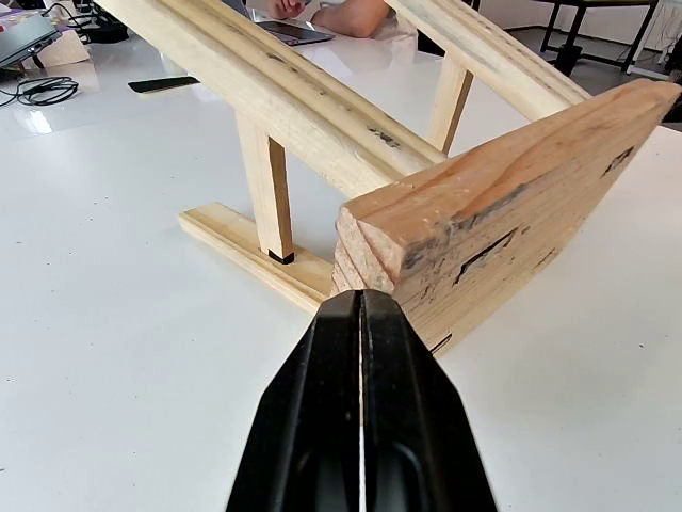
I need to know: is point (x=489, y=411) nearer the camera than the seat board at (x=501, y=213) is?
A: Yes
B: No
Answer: B: No
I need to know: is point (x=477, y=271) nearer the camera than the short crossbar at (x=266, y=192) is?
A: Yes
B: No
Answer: A: Yes
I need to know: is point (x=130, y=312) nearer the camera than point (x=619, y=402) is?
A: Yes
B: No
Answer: B: No
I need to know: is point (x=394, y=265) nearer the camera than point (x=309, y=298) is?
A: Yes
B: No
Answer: A: Yes
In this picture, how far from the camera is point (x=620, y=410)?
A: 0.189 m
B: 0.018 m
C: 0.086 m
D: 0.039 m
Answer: A: 0.189 m
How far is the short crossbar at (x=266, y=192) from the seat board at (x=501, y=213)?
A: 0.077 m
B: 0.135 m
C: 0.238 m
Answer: B: 0.135 m
